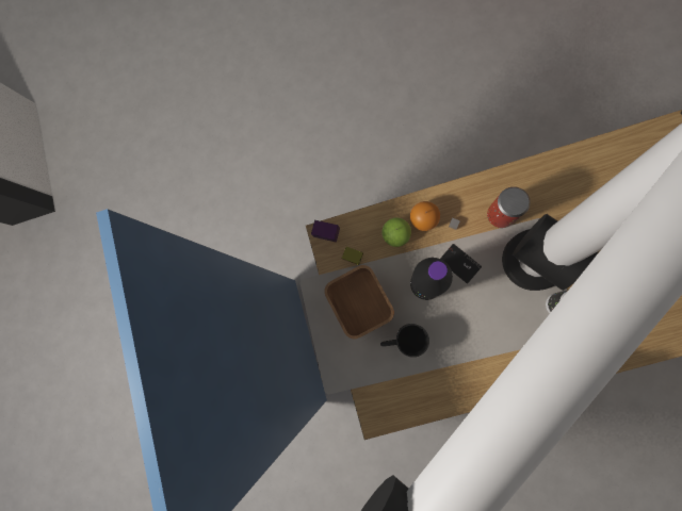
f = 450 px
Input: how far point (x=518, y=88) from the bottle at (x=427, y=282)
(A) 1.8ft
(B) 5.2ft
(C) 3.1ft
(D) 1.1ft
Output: (B) 5.2ft
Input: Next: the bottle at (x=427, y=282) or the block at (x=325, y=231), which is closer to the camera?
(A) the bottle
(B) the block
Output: (A) the bottle
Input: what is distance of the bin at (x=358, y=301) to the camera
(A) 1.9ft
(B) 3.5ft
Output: (B) 3.5ft
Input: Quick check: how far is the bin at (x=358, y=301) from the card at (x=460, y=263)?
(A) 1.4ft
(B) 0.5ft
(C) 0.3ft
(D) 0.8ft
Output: (D) 0.8ft
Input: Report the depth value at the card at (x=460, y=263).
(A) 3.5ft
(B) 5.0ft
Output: (A) 3.5ft
